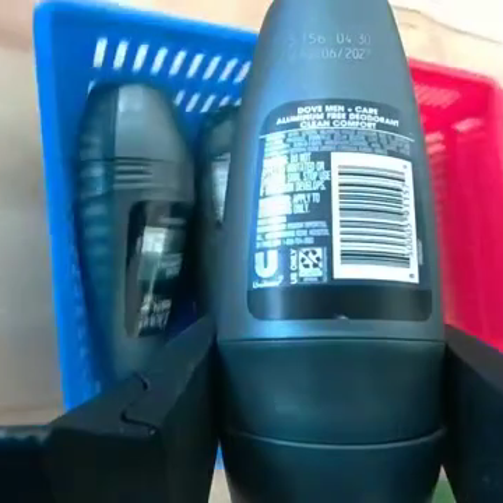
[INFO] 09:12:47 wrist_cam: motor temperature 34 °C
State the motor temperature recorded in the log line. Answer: 34 °C
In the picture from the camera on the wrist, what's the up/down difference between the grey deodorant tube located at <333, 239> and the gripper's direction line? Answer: The up/down offset of the grey deodorant tube located at <333, 239> from the tool axis, in the end effector's frame, is 31 millimeters up.
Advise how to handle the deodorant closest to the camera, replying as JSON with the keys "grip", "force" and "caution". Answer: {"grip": "close the jaws on opposite sides of the container", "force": "moderate, firm enough to stop the smooth surface slipping", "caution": "avoid twisting or pulling off the cap"}
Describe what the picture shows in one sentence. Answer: A dark gripper holds a grey Dove Men+Care deodorant upside down, with its back label facing the camera, above a blue plastic basket containing similar bottles and next to a red basket.
